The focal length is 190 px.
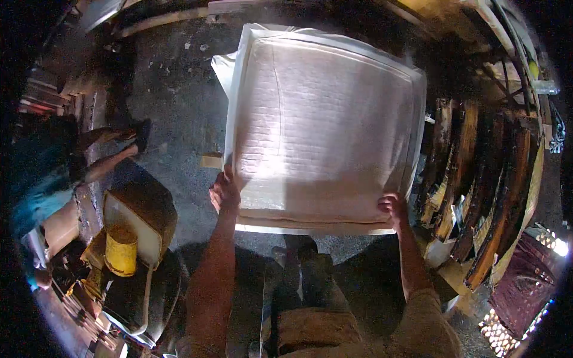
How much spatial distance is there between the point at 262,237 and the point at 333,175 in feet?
2.719

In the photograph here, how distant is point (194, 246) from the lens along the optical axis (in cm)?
118.6

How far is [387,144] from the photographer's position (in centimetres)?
50.1

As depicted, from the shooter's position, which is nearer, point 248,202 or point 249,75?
point 249,75

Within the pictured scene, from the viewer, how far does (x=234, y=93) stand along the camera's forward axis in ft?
1.307

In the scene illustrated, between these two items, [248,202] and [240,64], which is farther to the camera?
[248,202]

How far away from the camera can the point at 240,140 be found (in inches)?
18.52

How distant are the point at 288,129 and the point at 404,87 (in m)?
0.396

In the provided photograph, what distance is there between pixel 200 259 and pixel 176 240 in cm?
24.0

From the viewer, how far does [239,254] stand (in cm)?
120.6

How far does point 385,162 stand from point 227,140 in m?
0.458

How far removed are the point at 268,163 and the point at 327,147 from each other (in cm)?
16.7

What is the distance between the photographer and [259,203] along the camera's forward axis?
52.6cm

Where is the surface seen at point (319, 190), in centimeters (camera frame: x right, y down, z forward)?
(9.5, 3.3, 53.1)

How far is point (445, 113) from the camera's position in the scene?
0.493m

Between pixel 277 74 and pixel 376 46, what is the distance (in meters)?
0.296

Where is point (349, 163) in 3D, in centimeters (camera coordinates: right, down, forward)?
(18.2, -4.5, 51.5)

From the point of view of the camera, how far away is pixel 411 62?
0.382 meters

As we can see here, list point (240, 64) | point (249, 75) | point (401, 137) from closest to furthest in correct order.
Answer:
1. point (240, 64)
2. point (249, 75)
3. point (401, 137)

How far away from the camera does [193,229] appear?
114.8 cm

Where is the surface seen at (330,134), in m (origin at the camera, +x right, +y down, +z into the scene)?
(0.119, -0.122, 0.489)

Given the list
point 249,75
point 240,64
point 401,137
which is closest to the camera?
point 240,64
